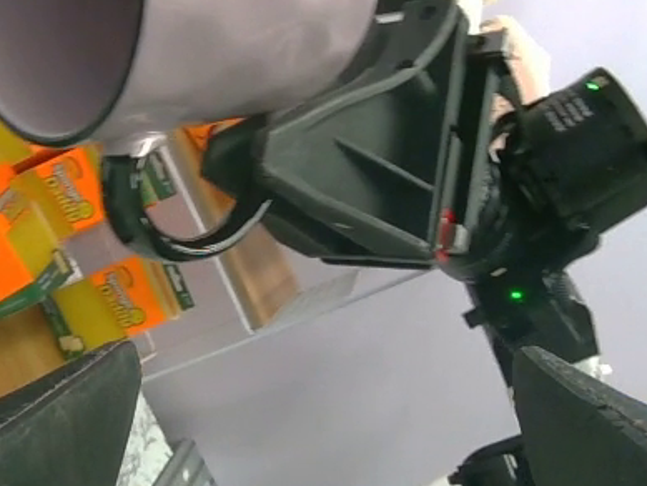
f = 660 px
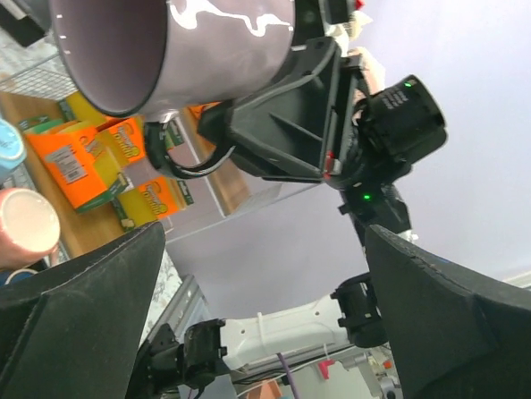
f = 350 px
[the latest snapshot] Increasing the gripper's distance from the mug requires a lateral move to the right.
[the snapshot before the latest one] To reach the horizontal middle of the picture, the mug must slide right.
